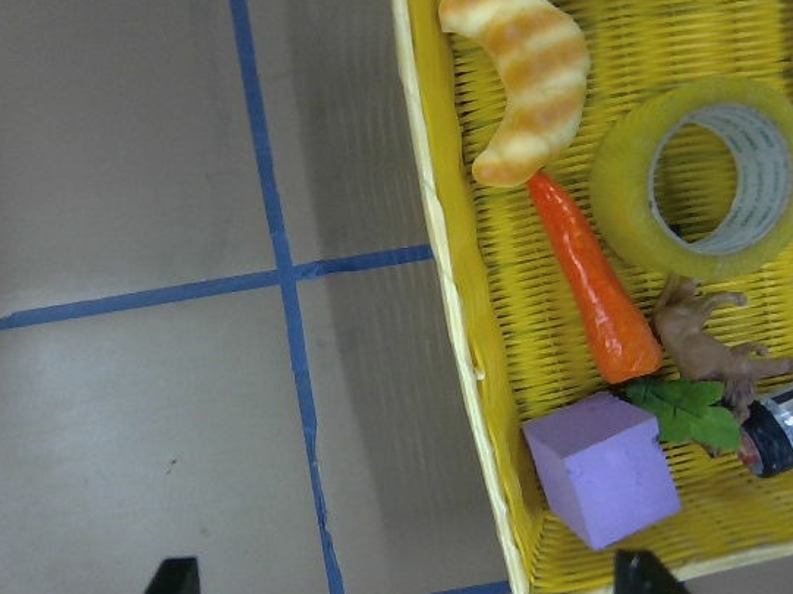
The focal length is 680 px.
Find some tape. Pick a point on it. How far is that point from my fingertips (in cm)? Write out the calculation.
Where the fingertips would meet: pixel (402, 570), depth ≈ 16.0 cm
Tape: pixel (767, 138), depth ≈ 37.7 cm
Forward = object depth − fingertip depth = 37.7 − 16.0 = 21.7 cm
Right of the fingertips ≈ 22.0 cm
Down from the fingertips ≈ -16.2 cm
Straight-line distance = √(forward² + right² + down²) = √(21.7² + 22.0² + (-16.2)²) = 34.9 cm
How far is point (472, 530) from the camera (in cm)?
46.2
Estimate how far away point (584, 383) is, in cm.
43.6
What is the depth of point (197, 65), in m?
0.405
